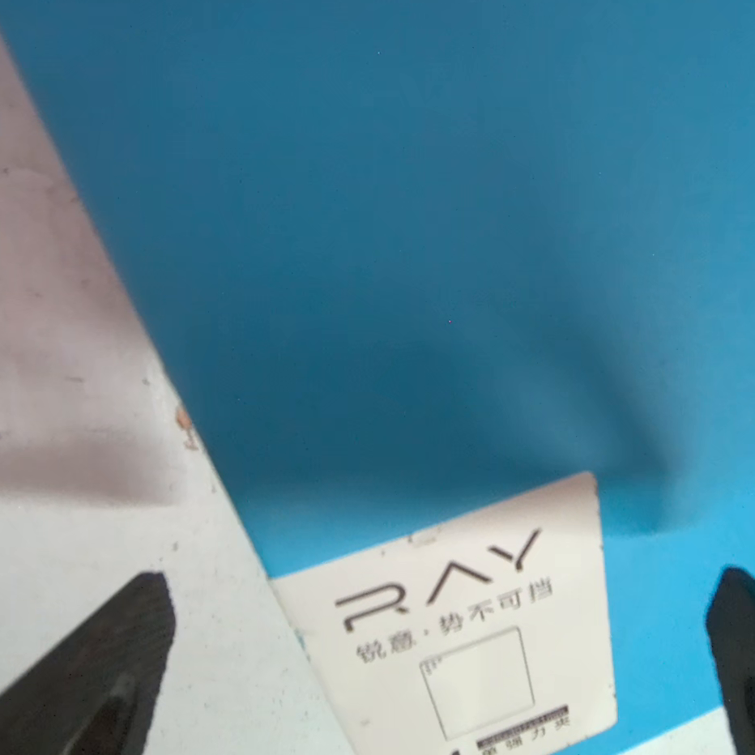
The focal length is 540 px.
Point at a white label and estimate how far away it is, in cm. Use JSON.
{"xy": [454, 626], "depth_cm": 10.4}
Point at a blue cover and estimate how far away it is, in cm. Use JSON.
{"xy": [671, 157], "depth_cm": 7.4}
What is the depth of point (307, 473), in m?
0.083
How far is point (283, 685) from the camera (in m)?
0.139
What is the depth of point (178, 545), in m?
0.114
